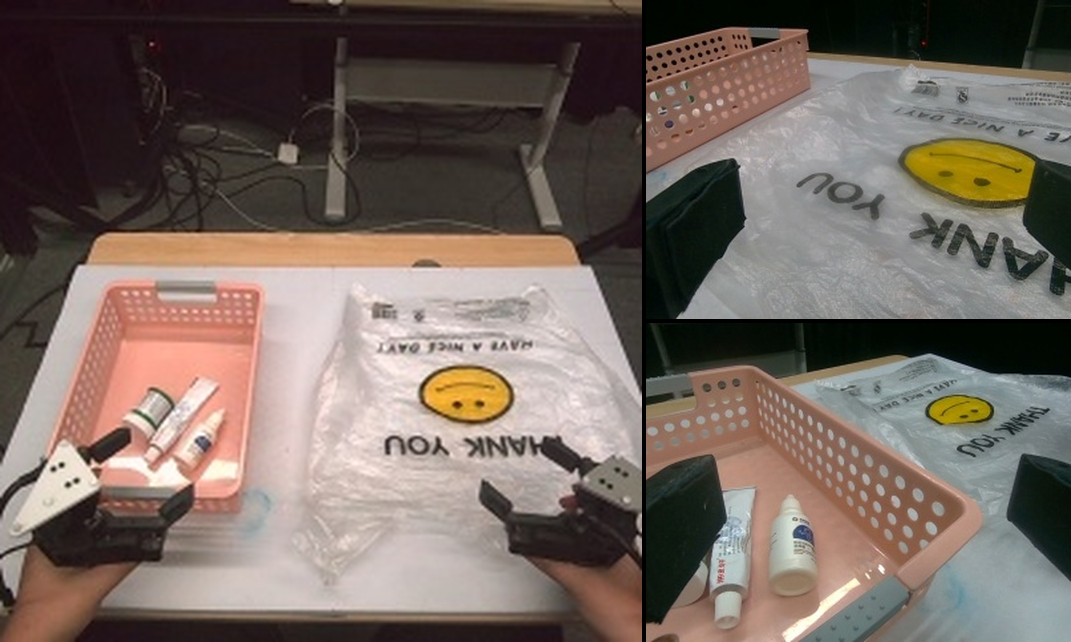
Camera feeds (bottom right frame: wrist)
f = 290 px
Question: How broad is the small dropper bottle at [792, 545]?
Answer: 28 mm

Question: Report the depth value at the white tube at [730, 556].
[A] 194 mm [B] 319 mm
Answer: [A]

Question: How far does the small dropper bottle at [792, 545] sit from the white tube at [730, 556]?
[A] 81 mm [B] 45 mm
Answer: [B]

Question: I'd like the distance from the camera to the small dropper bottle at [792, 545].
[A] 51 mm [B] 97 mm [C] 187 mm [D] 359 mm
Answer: [C]

